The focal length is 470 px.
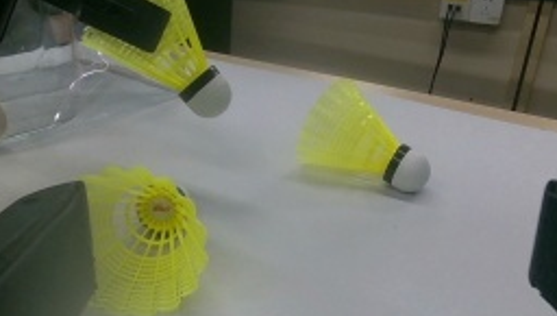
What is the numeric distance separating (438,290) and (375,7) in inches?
58.60

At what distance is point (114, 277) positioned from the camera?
0.208 m

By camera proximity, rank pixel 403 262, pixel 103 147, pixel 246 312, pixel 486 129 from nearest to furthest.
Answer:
1. pixel 246 312
2. pixel 403 262
3. pixel 103 147
4. pixel 486 129

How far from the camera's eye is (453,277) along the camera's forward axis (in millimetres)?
226

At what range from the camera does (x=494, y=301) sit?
0.212 metres

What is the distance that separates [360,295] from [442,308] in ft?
0.118

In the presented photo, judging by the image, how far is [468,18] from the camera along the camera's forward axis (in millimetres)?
1418

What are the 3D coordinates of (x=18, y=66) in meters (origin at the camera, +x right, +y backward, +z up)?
(-0.210, -0.378, 0.074)

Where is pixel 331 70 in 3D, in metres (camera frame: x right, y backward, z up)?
(0.193, -1.736, 0.317)

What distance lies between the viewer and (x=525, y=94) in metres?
1.446

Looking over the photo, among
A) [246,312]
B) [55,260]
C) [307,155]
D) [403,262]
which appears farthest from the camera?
[307,155]

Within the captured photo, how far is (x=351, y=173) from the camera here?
0.322m

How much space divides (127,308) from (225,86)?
0.127 m

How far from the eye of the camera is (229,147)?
35.5 centimetres

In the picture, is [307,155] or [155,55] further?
[307,155]

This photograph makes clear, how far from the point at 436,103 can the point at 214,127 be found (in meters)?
0.270

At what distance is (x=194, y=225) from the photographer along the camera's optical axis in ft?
0.657

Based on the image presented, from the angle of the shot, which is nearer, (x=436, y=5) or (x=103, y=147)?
(x=103, y=147)

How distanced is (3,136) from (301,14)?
1.479 metres

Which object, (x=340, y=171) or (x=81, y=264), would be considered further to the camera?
(x=340, y=171)

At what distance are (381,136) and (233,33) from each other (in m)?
1.682

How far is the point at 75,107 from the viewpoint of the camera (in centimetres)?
42.1

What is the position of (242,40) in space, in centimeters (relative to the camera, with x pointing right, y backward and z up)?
(-14.4, -189.0, 46.7)
